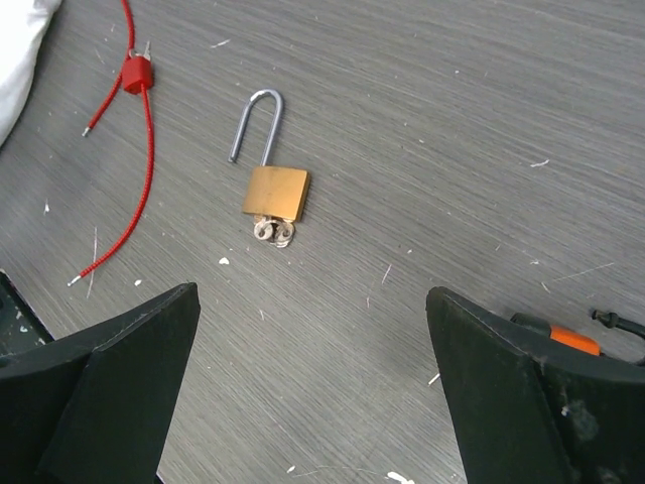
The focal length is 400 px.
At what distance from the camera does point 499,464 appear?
9.2 centimeters
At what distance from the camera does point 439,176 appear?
30.9 centimeters
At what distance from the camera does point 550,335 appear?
22.3 centimeters
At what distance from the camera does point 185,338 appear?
13.8 centimeters
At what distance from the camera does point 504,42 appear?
31.0 centimeters
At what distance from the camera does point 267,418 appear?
32.4 centimeters
